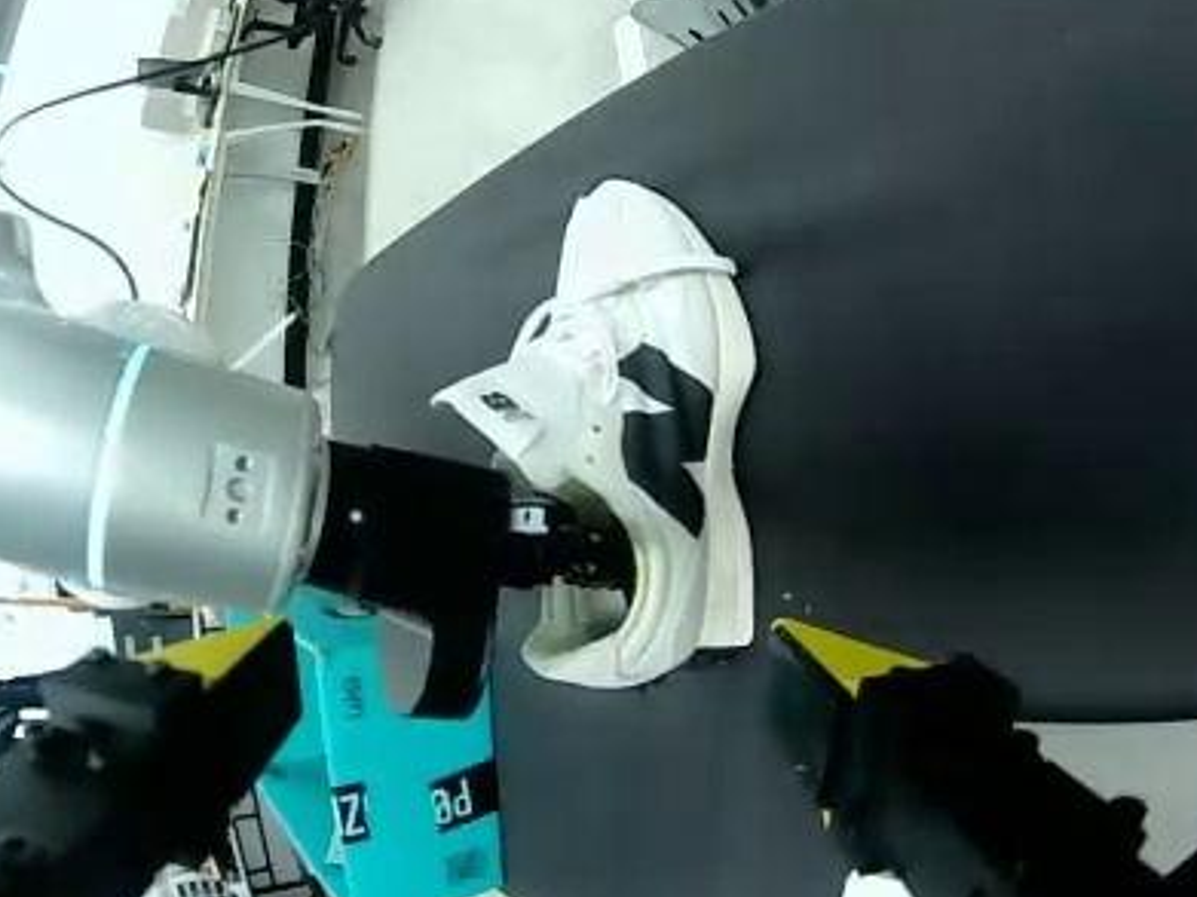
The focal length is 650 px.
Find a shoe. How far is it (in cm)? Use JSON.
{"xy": [613, 405], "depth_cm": 32.2}
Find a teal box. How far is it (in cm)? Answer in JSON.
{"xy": [390, 800], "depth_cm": 45.9}
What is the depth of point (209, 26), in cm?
302.9
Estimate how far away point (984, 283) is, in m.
0.235
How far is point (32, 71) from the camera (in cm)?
242.2
